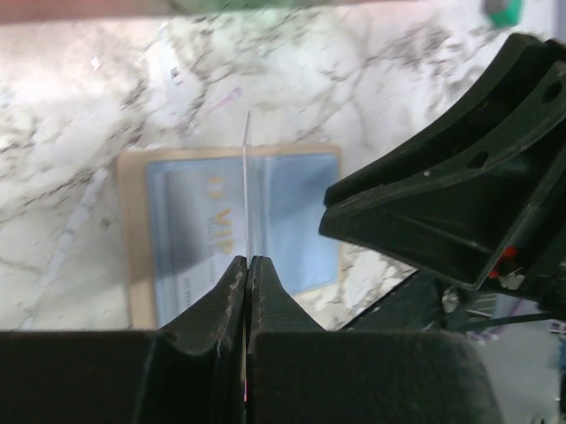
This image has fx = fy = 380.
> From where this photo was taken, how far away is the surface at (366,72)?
29.7 centimeters.
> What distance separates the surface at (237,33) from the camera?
22.0 centimeters.
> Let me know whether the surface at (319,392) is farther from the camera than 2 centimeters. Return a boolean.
True
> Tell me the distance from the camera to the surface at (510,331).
56.0 centimeters.
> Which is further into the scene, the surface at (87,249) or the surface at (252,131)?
The surface at (252,131).
